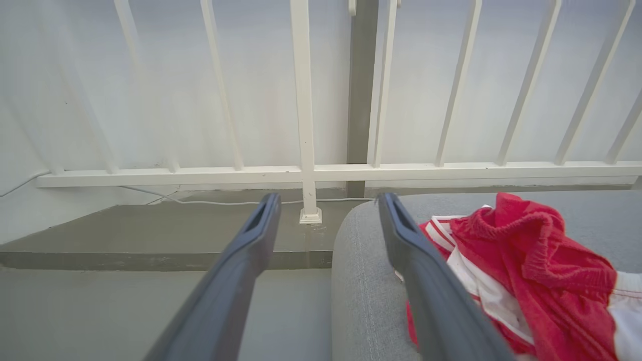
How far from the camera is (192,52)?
2.574ft

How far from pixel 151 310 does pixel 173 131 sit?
1.980ft

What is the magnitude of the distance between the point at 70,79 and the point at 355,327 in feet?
2.801

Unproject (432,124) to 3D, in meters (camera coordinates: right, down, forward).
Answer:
(0.398, -0.198, 0.876)

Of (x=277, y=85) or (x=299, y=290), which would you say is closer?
(x=299, y=290)

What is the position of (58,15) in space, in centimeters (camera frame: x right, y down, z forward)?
(-64.2, -40.1, 54.8)

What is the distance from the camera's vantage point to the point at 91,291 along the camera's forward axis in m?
0.659

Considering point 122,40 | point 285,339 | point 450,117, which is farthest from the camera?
point 122,40

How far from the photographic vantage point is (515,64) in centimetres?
76.6

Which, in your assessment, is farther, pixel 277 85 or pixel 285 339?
pixel 277 85

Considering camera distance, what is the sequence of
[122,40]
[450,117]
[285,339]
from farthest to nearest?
[122,40] > [450,117] > [285,339]

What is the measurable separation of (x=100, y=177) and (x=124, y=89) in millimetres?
329

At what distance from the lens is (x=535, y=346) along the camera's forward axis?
16.8 cm

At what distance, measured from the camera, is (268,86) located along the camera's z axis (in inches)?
33.14

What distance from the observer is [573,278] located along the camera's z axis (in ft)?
0.545

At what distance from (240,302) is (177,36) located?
95.2cm

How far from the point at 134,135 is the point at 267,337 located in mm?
865

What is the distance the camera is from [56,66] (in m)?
0.667

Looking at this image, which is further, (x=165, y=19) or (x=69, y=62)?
(x=165, y=19)

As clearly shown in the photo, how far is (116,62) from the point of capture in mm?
786

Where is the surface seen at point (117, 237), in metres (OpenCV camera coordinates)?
(-0.638, 0.181, 0.747)

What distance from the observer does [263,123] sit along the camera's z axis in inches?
35.57

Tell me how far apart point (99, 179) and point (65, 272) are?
0.307m
